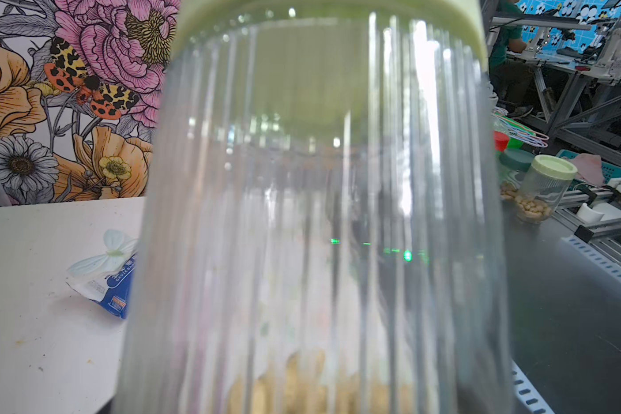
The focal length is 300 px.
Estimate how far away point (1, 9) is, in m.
0.496
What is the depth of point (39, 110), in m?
0.579
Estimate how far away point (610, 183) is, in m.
0.774
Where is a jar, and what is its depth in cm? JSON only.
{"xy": [551, 175], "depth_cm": 59.4}
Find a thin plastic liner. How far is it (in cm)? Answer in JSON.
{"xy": [318, 333], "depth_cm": 5.3}
